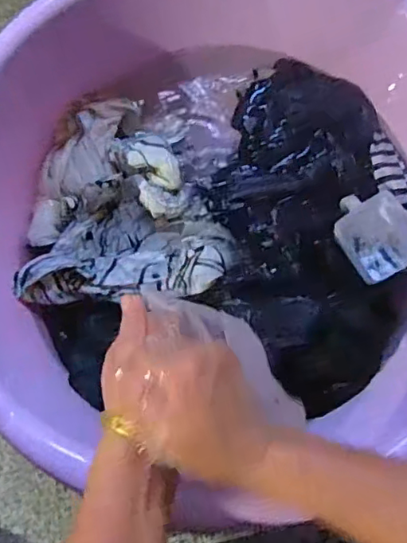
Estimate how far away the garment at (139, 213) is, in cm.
66.8
